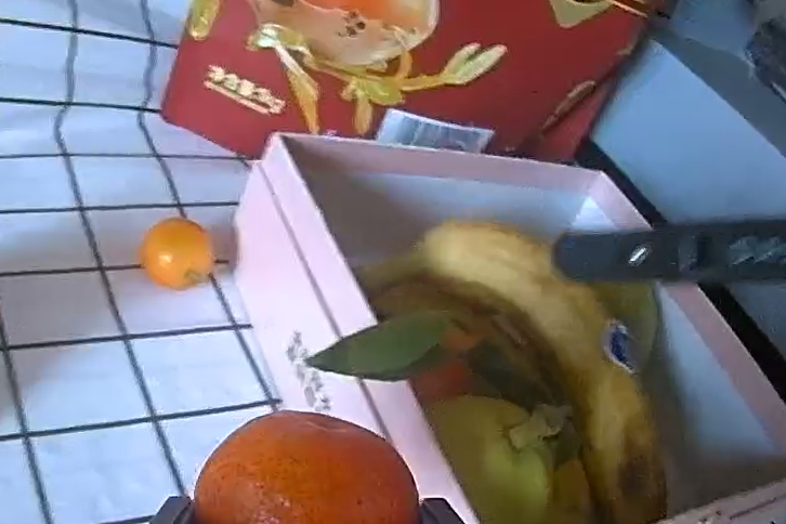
> If a vertical line swept across the image from right to left, which would it hit last: the leafless mandarin at pixel (305,511) or the small kumquat-sized fruit at pixel (175,253)?
the small kumquat-sized fruit
> If the leafless mandarin at pixel (305,511) is towed to the right on screen, is it being pulled toward the small kumquat-sized fruit at pixel (175,253)?
no
> With only the camera's flash lighting them and equally reflective surfaces, which should I tell someone will look dimmer, the leafless mandarin at pixel (305,511) or the small kumquat-sized fruit at pixel (175,253)?
the small kumquat-sized fruit
